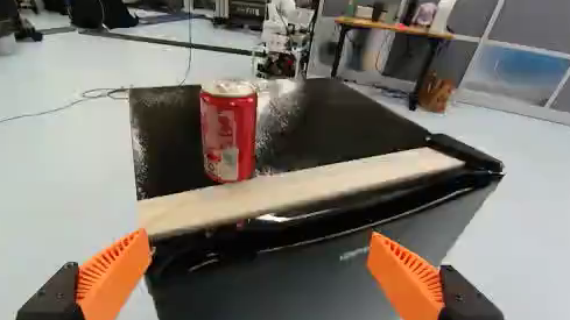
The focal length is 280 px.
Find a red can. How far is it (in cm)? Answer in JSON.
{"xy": [229, 133], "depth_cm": 27.5}
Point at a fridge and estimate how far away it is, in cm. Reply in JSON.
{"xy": [274, 315], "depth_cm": 35.0}
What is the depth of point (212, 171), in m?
0.309
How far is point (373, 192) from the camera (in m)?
0.335
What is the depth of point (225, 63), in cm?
358.1
